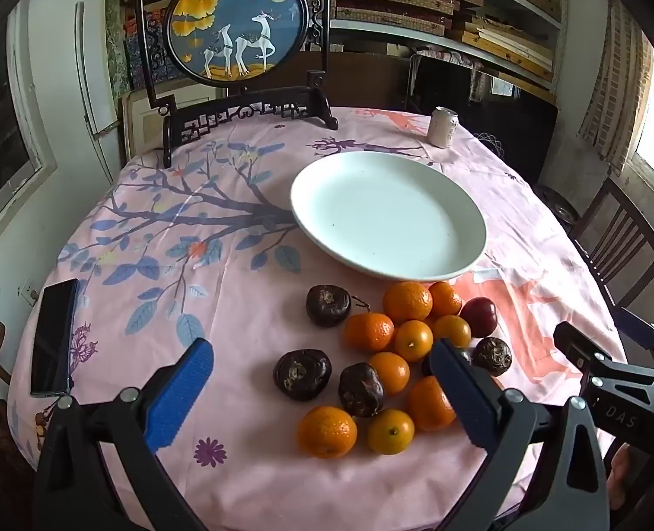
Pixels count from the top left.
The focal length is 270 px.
(1) Of point (414, 369) and the empty white oval ceramic plate at (388, 214), which one is farther from the camera?
A. point (414, 369) B. the empty white oval ceramic plate at (388, 214)
Solution: B. the empty white oval ceramic plate at (388, 214)
(2) Find the distance between point (527, 382) and the camera.
A. 19.3cm B. 34.3cm
Solution: A. 19.3cm
(3) Depth-wise, the pink printed tablecloth at (243, 318) or point (249, 423): which comes first?
A. the pink printed tablecloth at (243, 318) B. point (249, 423)
Solution: B. point (249, 423)
(4) Point (282, 325): less than 10cm from camera?
A. Yes B. No
Solution: B. No
(5) Who is nearer to the camera, point (460, 148) or point (119, 230)?
A. point (119, 230) B. point (460, 148)
Solution: A. point (119, 230)
(6) Please tell me the depth of point (247, 485) as seen from the camera.
A. 43.1cm B. 7.7cm C. 24.2cm D. 13.6cm
Solution: D. 13.6cm
(7) How far are the pink printed tablecloth at (243, 318) and the empty white oval ceramic plate at (388, 214) from each other?
A. 43.6cm B. 22.1cm
Solution: B. 22.1cm
(8) Find the distance between point (414, 369) and point (527, 382).
A. 23.7cm B. 41.7cm C. 13.5cm D. 7.7cm
Solution: C. 13.5cm
